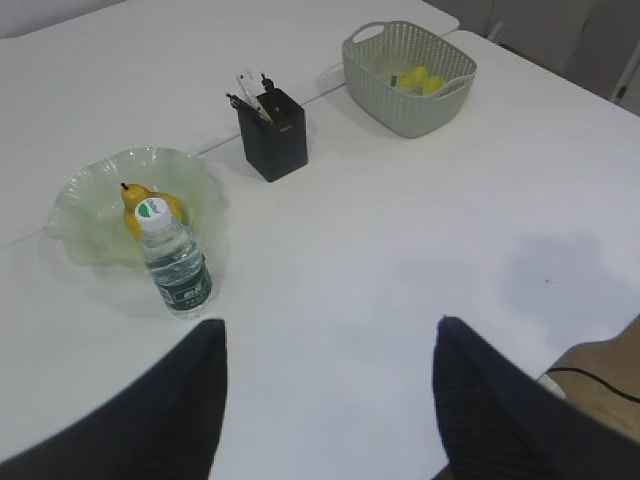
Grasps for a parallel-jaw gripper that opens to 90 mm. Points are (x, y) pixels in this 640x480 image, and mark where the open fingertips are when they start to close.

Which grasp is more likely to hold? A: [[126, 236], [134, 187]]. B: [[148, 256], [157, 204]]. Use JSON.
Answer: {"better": "B", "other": "slips"}

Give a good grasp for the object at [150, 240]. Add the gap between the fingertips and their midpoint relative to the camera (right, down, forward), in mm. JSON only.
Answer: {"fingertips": [[120, 235], [198, 229]], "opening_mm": 78, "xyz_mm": [-162, 9, 496]}

